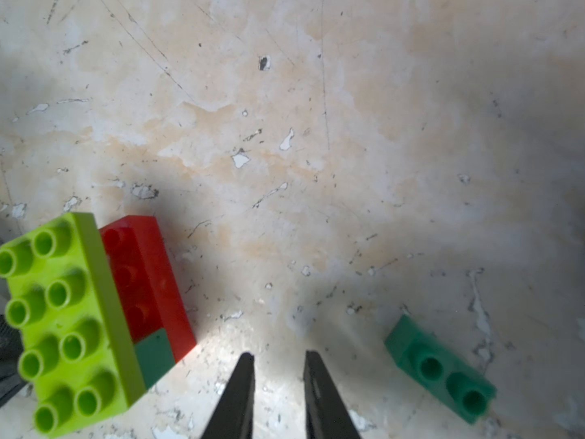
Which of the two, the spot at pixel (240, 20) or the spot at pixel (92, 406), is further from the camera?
The spot at pixel (240, 20).
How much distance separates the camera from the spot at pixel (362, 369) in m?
Approx. 0.123 metres.
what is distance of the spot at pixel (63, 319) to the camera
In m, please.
Approx. 0.082 metres.
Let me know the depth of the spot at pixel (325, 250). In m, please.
Approx. 0.126 metres.
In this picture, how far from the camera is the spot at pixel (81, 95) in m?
Approx. 0.138 metres.
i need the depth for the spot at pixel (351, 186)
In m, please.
Approx. 0.126 metres.
